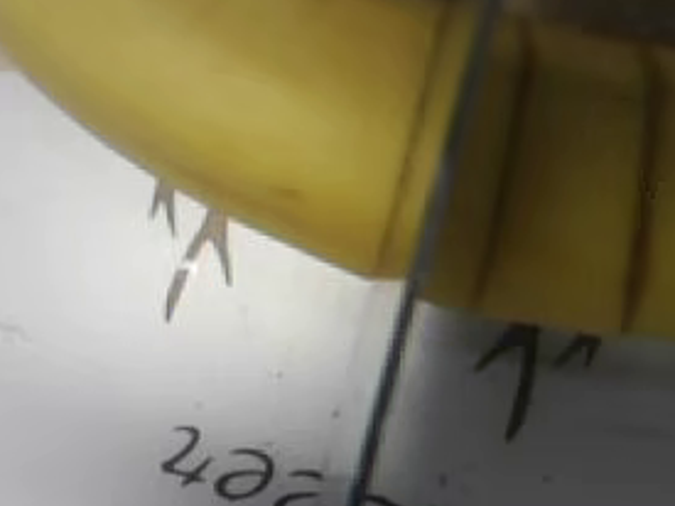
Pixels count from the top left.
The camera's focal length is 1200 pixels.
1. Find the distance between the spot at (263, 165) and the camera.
14.0 centimetres.
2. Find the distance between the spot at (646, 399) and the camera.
16.7 centimetres.
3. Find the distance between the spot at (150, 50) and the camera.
13.9 centimetres.
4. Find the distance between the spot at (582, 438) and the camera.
16.8 centimetres.
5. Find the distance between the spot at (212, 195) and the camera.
14.6 centimetres.
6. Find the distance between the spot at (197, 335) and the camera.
17.4 centimetres.
